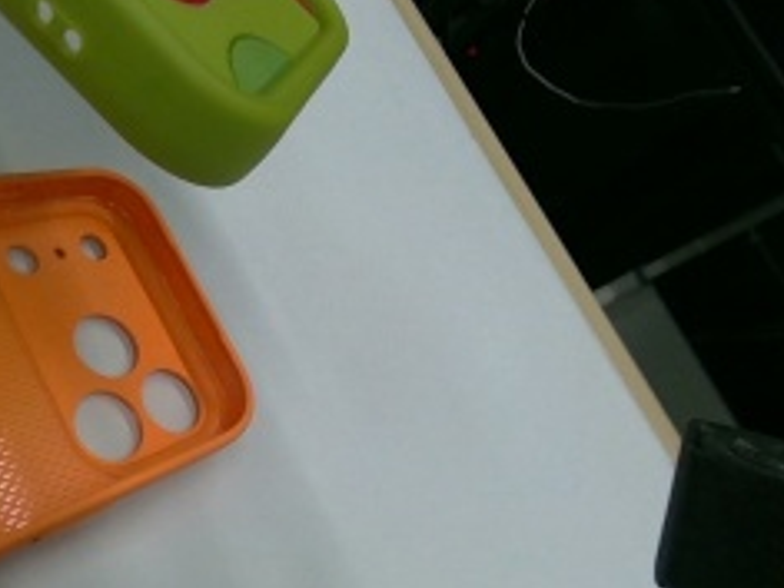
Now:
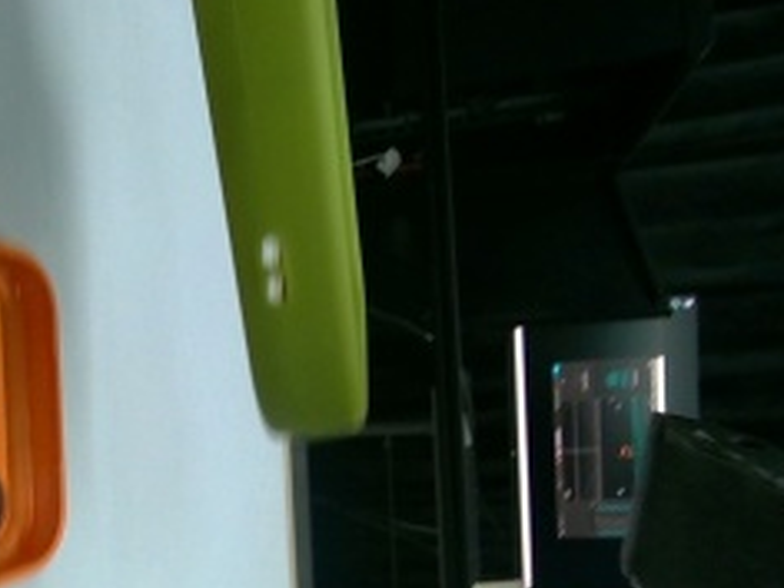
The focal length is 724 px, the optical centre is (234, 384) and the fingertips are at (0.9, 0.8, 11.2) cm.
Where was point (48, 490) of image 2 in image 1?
[228, 375]
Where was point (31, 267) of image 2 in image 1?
[115, 183]
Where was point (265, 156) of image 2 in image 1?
out of view
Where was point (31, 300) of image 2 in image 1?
[139, 218]
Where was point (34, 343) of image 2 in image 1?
[159, 254]
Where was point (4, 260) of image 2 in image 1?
[93, 191]
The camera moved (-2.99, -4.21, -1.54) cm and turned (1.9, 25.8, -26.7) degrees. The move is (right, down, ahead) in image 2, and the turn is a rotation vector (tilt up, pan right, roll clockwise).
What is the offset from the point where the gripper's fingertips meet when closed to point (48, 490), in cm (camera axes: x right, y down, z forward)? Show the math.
Same point in image 1: (228, 375)
Lens distortion: small
Corrected for the turn = (228, 375) rotated by (-1.9, -25.8, 26.7) degrees = (-110, 315)
Parallax in y = 315 - 490 = -175 px
Pixels from centre = 315 - 384 = -69 px
Depth = (focal length * move down - pixels from centre * move ahead) / parallax = (724 * (-4.21) - (-69) * (-1.54)) / (-175) = (-3048.04 - 106.26) / (-175) = -3154.3 / (-175) = 18.0 cm
Right of the camera = (x - centre x) * depth / focal length = (48 - 234) * 18.0 / 724 = -4.6 cm
Down from the camera = (y - centre y) * depth / focal length = (490 - 384) * 18.0 / 724 = 2.6 cm
Offset = (right, down, depth) - fingertips = (-4.6, 2.6, 18.0) - (0.9, 0.8, 11.2) = (-5.5, 1.8, 6.8) cm
Between the fingers? no
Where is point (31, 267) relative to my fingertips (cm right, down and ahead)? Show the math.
Same point in image 1: (115, 183)
Lens distortion: small
Corrected for the turn = (115, 183) rotated by (-1.9, -25.8, 26.7) degrees = (-131, 59)
Parallax in y = 59 - 267 = -208 px
Pixels from centre = 59 - 384 = -325 px
Depth = (focal length * move down - pixels from centre * move ahead) / parallax = (724 * (-4.21) - (-325) * (-1.54)) / (-208) = (-3048.04 - 500.5) / (-208) = -3548.54 / (-208) = 17.1 cm
Right of the camera = (x - centre x) * depth / focal length = (31 - 234) * 17.1 / 724 = -4.8 cm
Down from the camera = (y - centre y) * depth / focal length = (267 - 384) * 17.1 / 724 = -2.8 cm
Offset = (right, down, depth) - fingertips = (-4.8, -2.8, 17.1) - (0.9, 0.8, 11.2) = (-5.7, -3.6, 5.9) cm
Between the fingers? no
